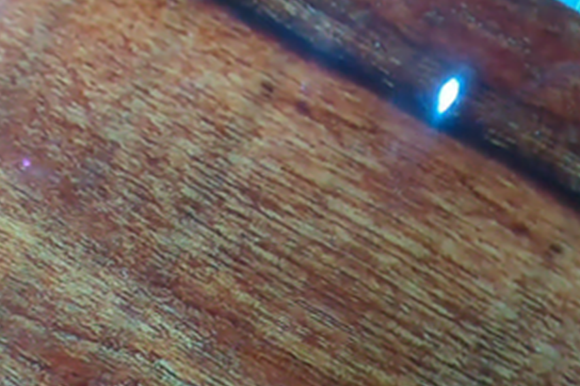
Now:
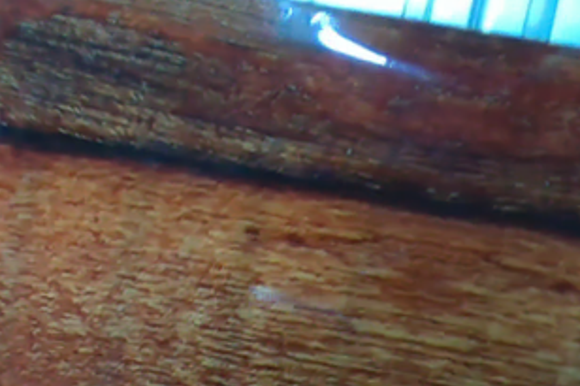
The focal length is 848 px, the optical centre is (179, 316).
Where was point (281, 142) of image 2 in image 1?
[320, 15]
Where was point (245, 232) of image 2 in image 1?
[261, 85]
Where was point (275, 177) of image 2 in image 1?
[305, 46]
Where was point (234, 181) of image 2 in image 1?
[267, 36]
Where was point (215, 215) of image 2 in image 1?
[239, 60]
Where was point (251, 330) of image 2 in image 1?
[235, 176]
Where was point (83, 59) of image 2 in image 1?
out of view
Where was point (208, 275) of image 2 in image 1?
[214, 113]
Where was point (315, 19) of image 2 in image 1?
out of view
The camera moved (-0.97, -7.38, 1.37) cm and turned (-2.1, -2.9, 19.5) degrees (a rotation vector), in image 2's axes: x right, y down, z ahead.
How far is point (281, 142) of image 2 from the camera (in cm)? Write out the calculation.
Same point in image 1: (320, 15)
Lens distortion: small
Without the rotation = (320, 15) rotated by (2.1, 2.9, -19.5) degrees = (249, -60)
Shift in y = -60 − 142 = -202 px
Pixels from centre = -60 − 316 = -376 px
Depth = (focal length × move down − pixels from centre × move ahead) / shift = (848 × (-7.38) − (-376) × 1.37) / (-202) = (-6258.24 − (-515.12)) / (-202) = -5743.12 / (-202) = 28.4 cm
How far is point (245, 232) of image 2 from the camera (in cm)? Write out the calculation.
Same point in image 1: (261, 85)
Lens distortion: small
Without the rotation = (261, 85) rotated by (2.1, 2.9, -19.5) degrees = (216, 29)
Shift in y = 29 − 232 = -203 px
Pixels from centre = 29 − 316 = -287 px
Depth = (focal length × move down − pixels from centre × move ahead) / shift = (848 × (-7.38) − (-287) × 1.37) / (-203) = (-6258.24 − (-393.19)) / (-203) = -5865.05 / (-203) = 28.9 cm
